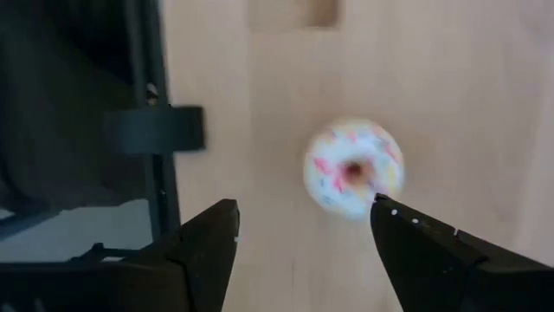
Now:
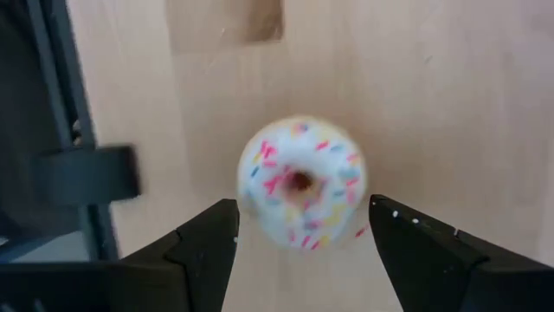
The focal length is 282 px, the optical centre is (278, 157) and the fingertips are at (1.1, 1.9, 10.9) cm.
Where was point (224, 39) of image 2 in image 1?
[291, 21]
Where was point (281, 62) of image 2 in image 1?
[335, 46]
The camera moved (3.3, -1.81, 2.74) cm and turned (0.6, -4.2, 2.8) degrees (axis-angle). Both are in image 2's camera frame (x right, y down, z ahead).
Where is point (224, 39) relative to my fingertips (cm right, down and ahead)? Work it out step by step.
Match in image 1: (291, 21)
Lens distortion: small
Corrected for the turn = (291, 21) rotated by (-0.6, 4.2, -2.8) degrees = (305, 23)
Disparity in x = 305 − 224 = 81 px
Pixels from centre = 305 − 278 = 27 px
Depth = (focal length × move right − pixels from centre × move ahead) ÷ disparity = (282 × 3.3 − 27 × 2.74) ÷ 81 = (930.6 − 73.98) ÷ 81 = 856.62 ÷ 81 = 10.6 cm
Right of the camera = (x − centre x) × depth ÷ focal length = (224 − 278) × 10.6 ÷ 282 = -2.0 cm
Down from the camera = (y − centre y) × depth ÷ focal length = (39 − 157) × 10.6 ÷ 282 = -4.4 cm
From the fingertips = (right, down, depth) − fingertips = (-2.0, -4.4, 10.6) − (1.1, 1.9, 10.9) = (-3.1, -6.3, -0.3) cm
Is that point where the fingertips would close? no
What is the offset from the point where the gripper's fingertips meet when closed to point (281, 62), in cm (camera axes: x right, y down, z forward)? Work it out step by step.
Match in image 1: (335, 46)
Lens distortion: small
Corrected for the turn = (335, 46) rotated by (-0.6, 4.2, -2.8) degrees = (351, 44)
Disparity in x = 351 − 281 = 70 px
Pixels from centre = 351 − 278 = 73 px
Depth = (focal length × move right − pixels from centre × move ahead) ÷ disparity = (282 × 3.3 − 73 × 2.74) ÷ 70 = (930.6 − 200.02) ÷ 70 = 730.58 ÷ 70 = 10.4 cm
Right of the camera = (x − centre x) × depth ÷ focal length = (281 − 278) × 10.4 ÷ 282 = 0.1 cm
Down from the camera = (y − centre y) × depth ÷ focal length = (62 − 157) × 10.4 ÷ 282 = -3.5 cm
From the fingertips = (right, down, depth) − fingertips = (0.1, -3.5, 10.4) − (1.1, 1.9, 10.9) = (-1.0, -5.4, -0.5) cm
Is that point where the fingertips would close? no
